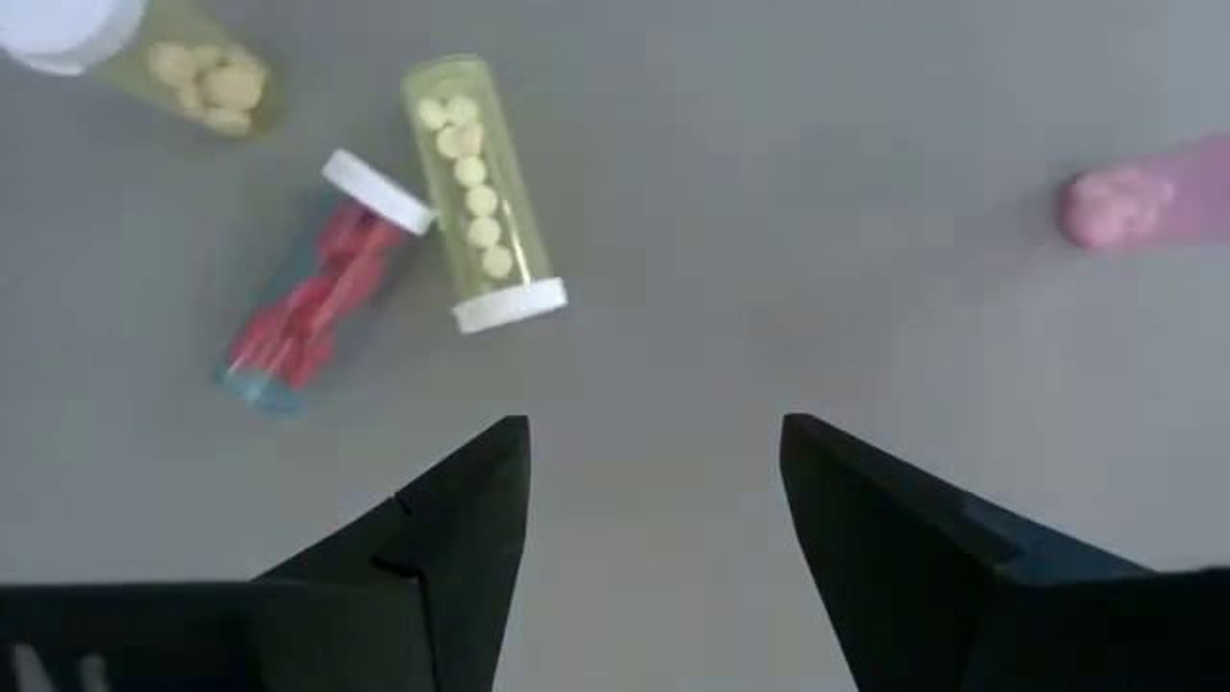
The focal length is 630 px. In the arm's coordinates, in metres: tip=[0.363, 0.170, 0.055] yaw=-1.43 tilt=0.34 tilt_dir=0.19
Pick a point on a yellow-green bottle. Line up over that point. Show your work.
Yellow-green bottle: pixel (481, 193)
Spot straight below the gripper: (653, 407)
Error right in the picture ~ -0.044 m
Error up in the picture ~ 0.055 m
Picture right, in the arm's axes = (cos(yaw), sin(yaw)) = (cos(-1.43), sin(-1.43)) = (0.140, -0.990)
Picture up, in the arm's axes = (-sin(yaw), cos(yaw)) = (0.990, 0.140)
Move = error right * picture right + error up * picture up = -0.044 * (0.140, -0.990) + 0.055 * (0.990, 0.140) = (0.048, 0.051) m
Target = tip + move = (0.363, 0.170) + (0.048, 0.051) = (0.411, 0.221) m
Length of the move = sqrt(0.048**2 + 0.051**2) = 0.070 m
Lined up before moving (within 0.02 m)? 0.070 >= 0.02, so no
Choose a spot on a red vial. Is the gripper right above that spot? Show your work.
Red vial: pixel (308, 298)
Spot straight below the gripper: (653, 407)
Error right in the picture ~ -0.084 m
Error up in the picture ~ 0.028 m
Picture right, in the arm's axes = (cos(yaw), sin(yaw)) = (cos(-1.43), sin(-1.43)) = (0.140, -0.990)
Picture up, in the arm's axes = (-sin(yaw), cos(yaw)) = (0.990, 0.140)
Move = error right * picture right + error up * picture up = -0.084 * (0.140, -0.990) + 0.028 * (0.990, 0.140) = (0.016, 0.087) m
Target = tip + move = (0.363, 0.170) + (0.016, 0.087) = (0.379, 0.257) m
Length of the move = sqrt(0.016**2 + 0.087**2) = 0.088 m
Lined up (within 0.02 m)? 0.088 >= 0.02, so no
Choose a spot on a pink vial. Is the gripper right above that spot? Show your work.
Pink vial: pixel (1144, 193)
Spot straight below the gripper: (653, 407)
Error right in the picture ~ 0.121 m
Error up in the picture ~ 0.056 m
Picture right, in the arm's axes = (cos(yaw), sin(yaw)) = (cos(-1.43), sin(-1.43)) = (0.140, -0.990)
Picture up, in the arm's axes = (-sin(yaw), cos(yaw)) = (0.990, 0.140)
Move = error right * picture right + error up * picture up = 0.121 * (0.140, -0.990) + 0.056 * (0.990, 0.140) = (0.072, -0.112) m
Target = tip + move = (0.363, 0.170) + (0.072, -0.112) = (0.435, 0.058) m
Length of the move = sqrt(0.072**2 + (-0.112)**2) = 0.133 m
Lined up (within 0.02 m)? 0.133 >= 0.02, so no
